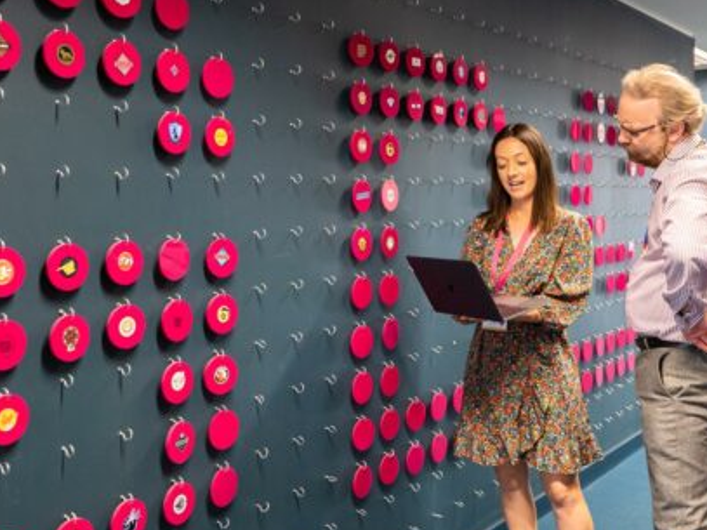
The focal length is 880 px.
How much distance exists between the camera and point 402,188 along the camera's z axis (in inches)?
112

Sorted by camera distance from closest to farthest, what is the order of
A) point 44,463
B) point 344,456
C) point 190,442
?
point 44,463 < point 190,442 < point 344,456

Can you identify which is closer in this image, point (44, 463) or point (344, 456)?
point (44, 463)

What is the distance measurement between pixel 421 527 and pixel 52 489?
1522mm

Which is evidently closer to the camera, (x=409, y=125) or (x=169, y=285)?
(x=169, y=285)

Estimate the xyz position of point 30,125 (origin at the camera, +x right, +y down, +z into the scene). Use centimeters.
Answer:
(-64, -28, 171)

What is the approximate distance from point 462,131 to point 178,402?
1607mm

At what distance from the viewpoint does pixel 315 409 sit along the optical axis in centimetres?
249

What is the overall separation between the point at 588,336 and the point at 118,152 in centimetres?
281

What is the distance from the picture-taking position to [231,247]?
2170 millimetres

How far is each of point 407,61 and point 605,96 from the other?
184 cm

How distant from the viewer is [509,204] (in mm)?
2564

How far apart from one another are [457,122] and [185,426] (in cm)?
157

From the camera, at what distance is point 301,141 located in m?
2.41

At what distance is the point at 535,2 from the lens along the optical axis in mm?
3658

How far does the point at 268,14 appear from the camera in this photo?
7.50 feet

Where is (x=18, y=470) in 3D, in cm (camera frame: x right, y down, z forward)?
(-67, 41, 170)

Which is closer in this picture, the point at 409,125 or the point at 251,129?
the point at 251,129

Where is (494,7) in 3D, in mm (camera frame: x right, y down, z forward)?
(521, -956, 3343)

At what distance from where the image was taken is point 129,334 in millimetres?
1896

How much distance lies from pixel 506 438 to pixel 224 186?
41.8 inches

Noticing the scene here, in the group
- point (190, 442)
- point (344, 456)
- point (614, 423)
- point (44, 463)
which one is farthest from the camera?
point (614, 423)

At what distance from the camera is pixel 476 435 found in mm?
2534
